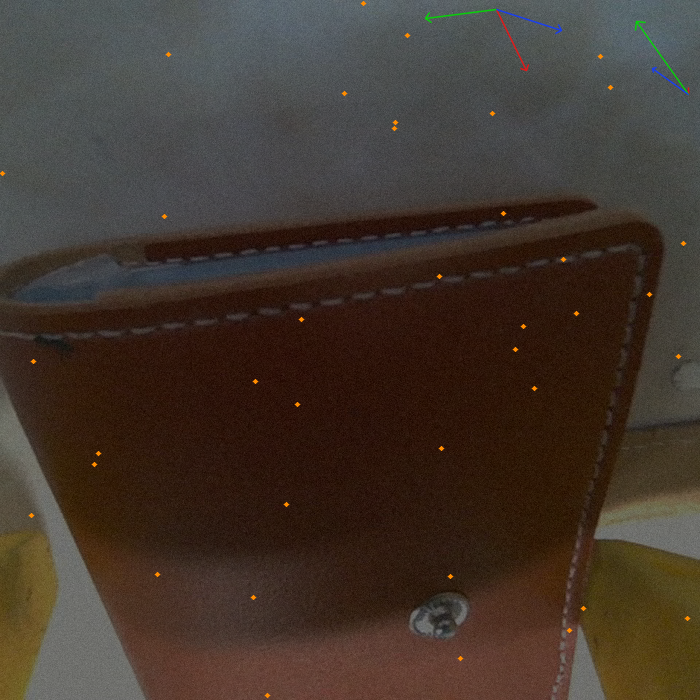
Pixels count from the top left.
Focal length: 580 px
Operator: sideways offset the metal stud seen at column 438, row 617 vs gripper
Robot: 0.017 m to the right or so.
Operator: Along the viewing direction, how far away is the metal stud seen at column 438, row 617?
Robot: Around 0.079 m.
